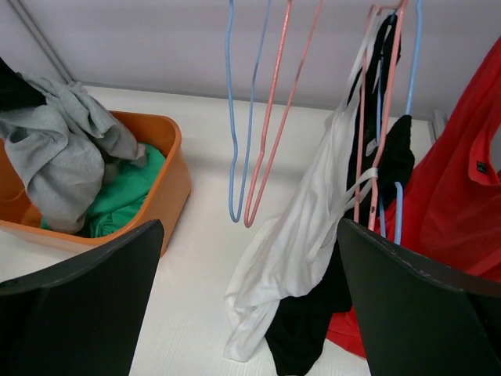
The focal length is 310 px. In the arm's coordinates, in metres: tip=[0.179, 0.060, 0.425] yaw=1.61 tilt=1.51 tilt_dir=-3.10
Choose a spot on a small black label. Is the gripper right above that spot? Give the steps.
Small black label: at (481, 166)
Going straight down, the gripper lands at: (276, 352)
Offset right in the image ≈ 0.281 m
Offset up in the image ≈ 0.182 m
Image right, in the arm's axes = (cos(yaw), sin(yaw)) = (cos(1.61), sin(1.61)) = (-0.039, 0.999)
Image up, in the arm's axes = (-sin(yaw), cos(yaw)) = (-0.999, -0.039)
Move = offset right × image right + offset up × image up = 0.281 × (-0.039, 0.999) + 0.182 × (-0.999, -0.039) = (-0.193, 0.274) m
Goal = tip + move = (0.179, 0.060) + (-0.193, 0.274) = (-0.014, 0.334) m
Length of the move = √((-0.193)² + 0.274²) = 0.335 m
Lined up (within 0.02 m)? 0.335 ≥ 0.02, so no
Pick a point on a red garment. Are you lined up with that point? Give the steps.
Red garment: at (451, 221)
Going straight down, the gripper lands at: (276, 352)
Offset right in the image ≈ 0.252 m
Offset up in the image ≈ 0.137 m
Image right, in the arm's axes = (cos(yaw), sin(yaw)) = (cos(1.61), sin(1.61)) = (-0.039, 0.999)
Image up, in the arm's axes = (-sin(yaw), cos(yaw)) = (-0.999, -0.039)
Move = offset right × image right + offset up × image up = 0.252 × (-0.039, 0.999) + 0.137 × (-0.999, -0.039) = (-0.147, 0.246) m
Goal = tip + move = (0.179, 0.060) + (-0.147, 0.246) = (0.032, 0.306) m
Length of the move = √((-0.147)² + 0.246²) = 0.287 m
Lined up (within 0.02 m)? 0.287 ≥ 0.02, so no
